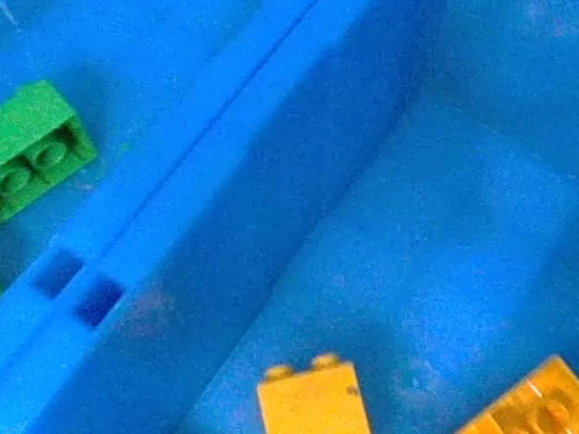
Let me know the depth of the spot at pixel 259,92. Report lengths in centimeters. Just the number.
16.6
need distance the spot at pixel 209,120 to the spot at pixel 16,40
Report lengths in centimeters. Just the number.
17.4
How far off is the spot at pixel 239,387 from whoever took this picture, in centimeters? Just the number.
24.5
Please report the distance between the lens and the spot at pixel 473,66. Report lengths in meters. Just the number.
0.259
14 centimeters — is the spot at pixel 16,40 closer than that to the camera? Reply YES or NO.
NO
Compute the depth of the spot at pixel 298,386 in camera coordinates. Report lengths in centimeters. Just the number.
21.2
